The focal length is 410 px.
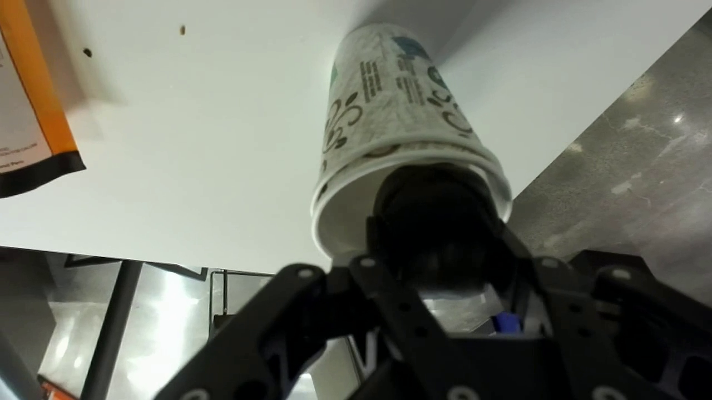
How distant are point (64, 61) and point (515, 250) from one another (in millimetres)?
262

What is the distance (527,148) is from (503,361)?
0.265 meters

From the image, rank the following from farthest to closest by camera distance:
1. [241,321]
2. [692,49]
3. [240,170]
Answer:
[692,49] > [240,170] > [241,321]

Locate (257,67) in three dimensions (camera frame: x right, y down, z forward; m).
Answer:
(-0.062, -0.082, 0.249)

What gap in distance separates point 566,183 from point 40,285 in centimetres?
220.2

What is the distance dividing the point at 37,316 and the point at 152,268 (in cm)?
54.2

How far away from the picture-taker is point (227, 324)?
9.7 cm

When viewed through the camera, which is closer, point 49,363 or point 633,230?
point 633,230

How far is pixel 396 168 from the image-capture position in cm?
16.9

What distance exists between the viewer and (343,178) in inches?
6.14

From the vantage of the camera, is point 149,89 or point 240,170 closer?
point 149,89

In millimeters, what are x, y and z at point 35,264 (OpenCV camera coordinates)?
(-1302, 254, 1645)

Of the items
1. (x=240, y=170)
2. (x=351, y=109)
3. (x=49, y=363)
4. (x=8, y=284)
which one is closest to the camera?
(x=351, y=109)

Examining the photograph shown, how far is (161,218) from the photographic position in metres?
0.351

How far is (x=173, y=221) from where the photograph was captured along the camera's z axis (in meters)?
0.355

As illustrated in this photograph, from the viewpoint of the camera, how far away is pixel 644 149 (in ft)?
4.684

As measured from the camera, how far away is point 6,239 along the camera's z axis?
35.4cm

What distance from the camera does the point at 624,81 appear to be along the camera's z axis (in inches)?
11.02

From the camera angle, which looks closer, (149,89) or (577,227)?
(149,89)

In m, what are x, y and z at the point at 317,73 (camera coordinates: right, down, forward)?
(-0.026, -0.081, 0.256)

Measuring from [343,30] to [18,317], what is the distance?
195.3 cm

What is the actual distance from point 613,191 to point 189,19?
175.1 centimetres

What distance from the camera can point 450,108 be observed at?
17.7 centimetres
